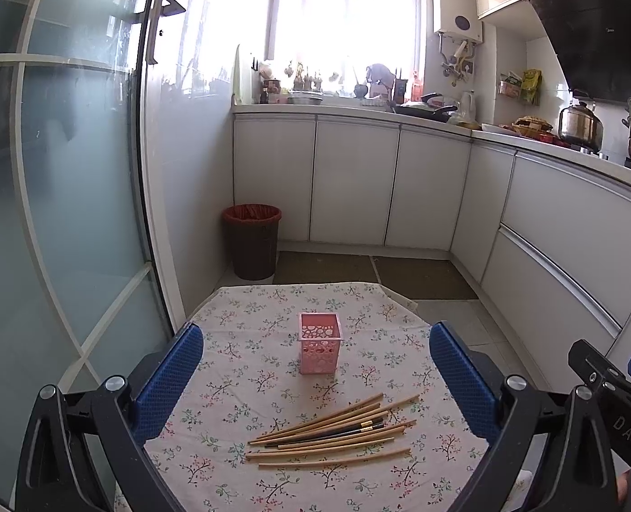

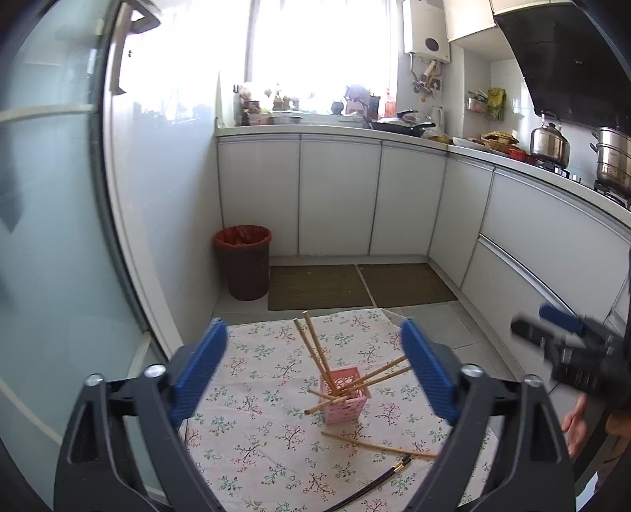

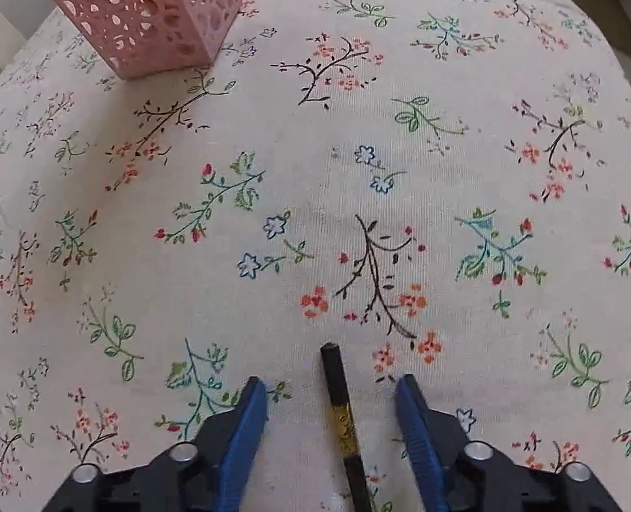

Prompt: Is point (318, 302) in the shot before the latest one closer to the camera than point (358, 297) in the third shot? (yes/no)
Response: No

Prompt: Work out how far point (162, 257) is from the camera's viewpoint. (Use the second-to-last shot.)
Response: 22.9 in

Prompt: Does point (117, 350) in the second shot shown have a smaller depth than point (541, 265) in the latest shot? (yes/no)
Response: No

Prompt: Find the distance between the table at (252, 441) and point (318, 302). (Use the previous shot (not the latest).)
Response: 32.2 in

